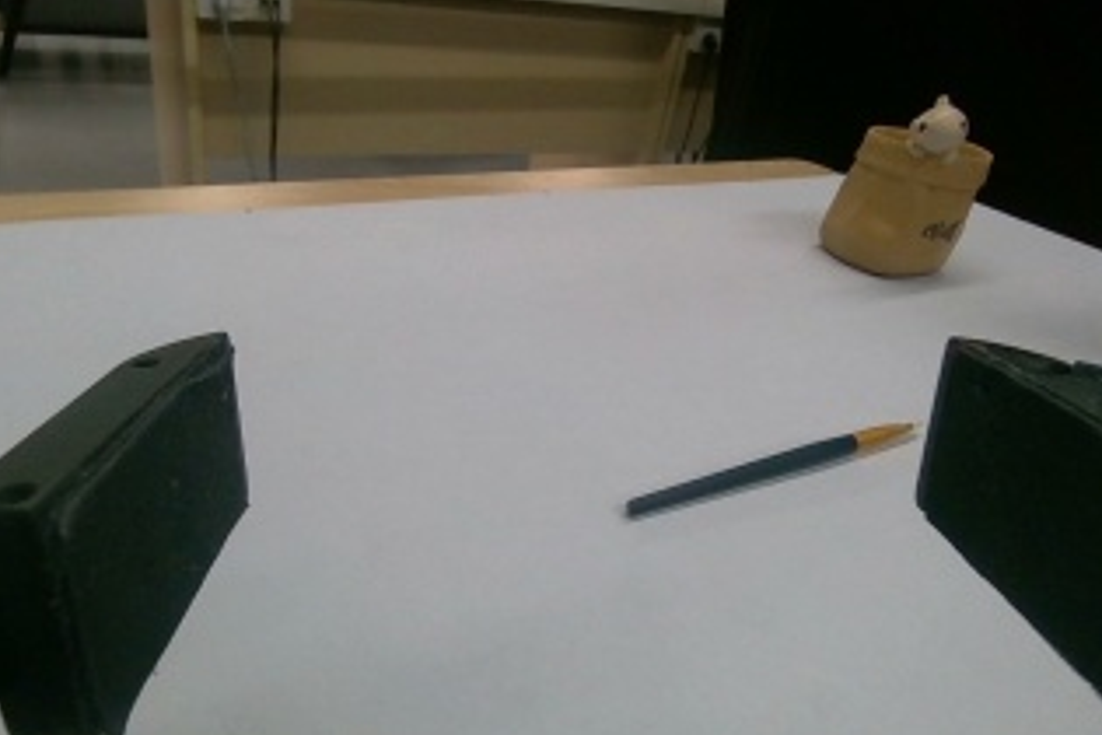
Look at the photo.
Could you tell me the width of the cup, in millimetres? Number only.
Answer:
74
